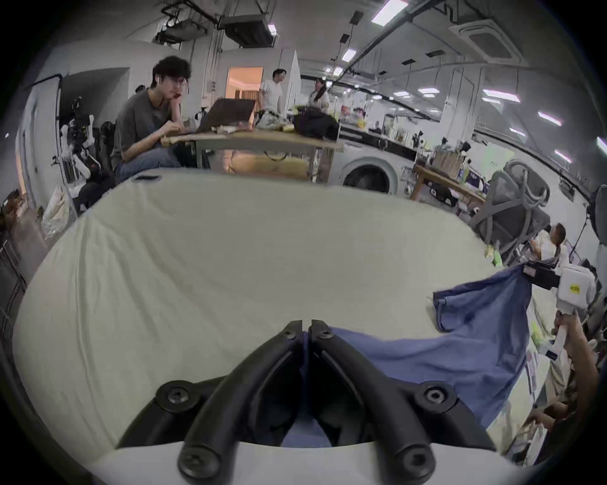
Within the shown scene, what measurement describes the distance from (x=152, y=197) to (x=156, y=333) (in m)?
0.51

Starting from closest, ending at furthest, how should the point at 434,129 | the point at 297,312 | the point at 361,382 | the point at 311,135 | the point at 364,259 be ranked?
1. the point at 361,382
2. the point at 297,312
3. the point at 364,259
4. the point at 311,135
5. the point at 434,129

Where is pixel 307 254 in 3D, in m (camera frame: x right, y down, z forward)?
(0.007, 0.025, 0.400)

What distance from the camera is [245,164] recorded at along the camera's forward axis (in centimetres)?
130.1

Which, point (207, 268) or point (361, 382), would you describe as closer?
point (361, 382)

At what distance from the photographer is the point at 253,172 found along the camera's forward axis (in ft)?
3.85

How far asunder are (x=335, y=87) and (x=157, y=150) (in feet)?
23.61

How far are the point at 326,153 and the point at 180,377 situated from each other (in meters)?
1.20

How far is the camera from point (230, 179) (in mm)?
684

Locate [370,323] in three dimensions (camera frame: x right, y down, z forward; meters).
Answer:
(0.117, 0.143, 0.285)

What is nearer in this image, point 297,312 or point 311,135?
point 297,312

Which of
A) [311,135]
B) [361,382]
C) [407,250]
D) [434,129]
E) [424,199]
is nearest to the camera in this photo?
[361,382]

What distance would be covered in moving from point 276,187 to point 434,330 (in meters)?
0.68

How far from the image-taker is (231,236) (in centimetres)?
40.0

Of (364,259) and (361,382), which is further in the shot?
(364,259)

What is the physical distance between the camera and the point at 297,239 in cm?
43.8

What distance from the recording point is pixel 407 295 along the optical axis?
13.63 inches

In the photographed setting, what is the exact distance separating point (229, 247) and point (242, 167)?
1086mm

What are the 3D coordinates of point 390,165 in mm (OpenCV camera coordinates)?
(583, -518, 1045)

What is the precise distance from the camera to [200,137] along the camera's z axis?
27.10 inches

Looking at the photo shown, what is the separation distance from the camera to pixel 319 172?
1155mm

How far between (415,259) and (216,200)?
24.89 inches

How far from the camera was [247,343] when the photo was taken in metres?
0.23
